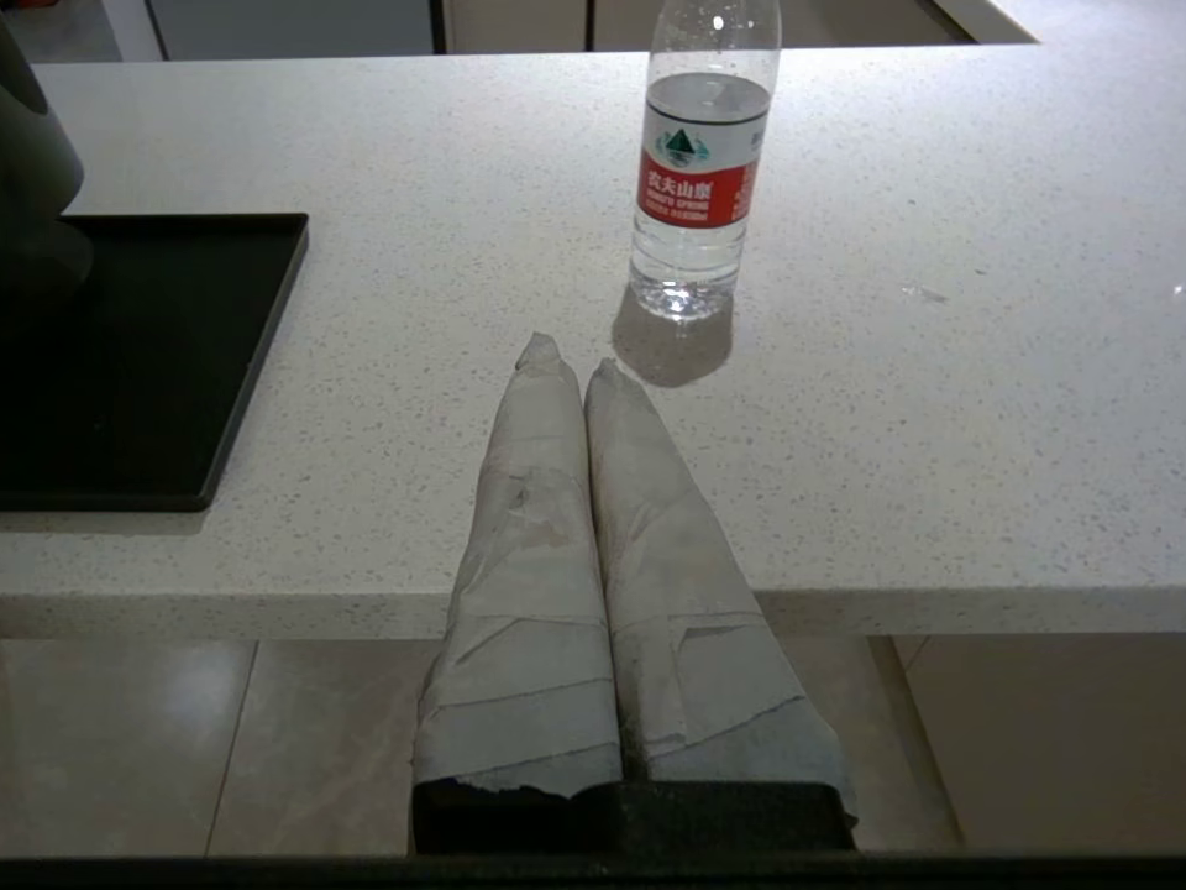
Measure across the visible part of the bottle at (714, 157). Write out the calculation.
Real size ≈ 5.8 cm
Edges: (642, 147), (756, 164)
Size in the image = √((756 − 642)² + (164 − 147)²) = 115 px
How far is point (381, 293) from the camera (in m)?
0.483
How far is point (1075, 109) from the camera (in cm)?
62.8
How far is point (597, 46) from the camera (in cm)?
182.5
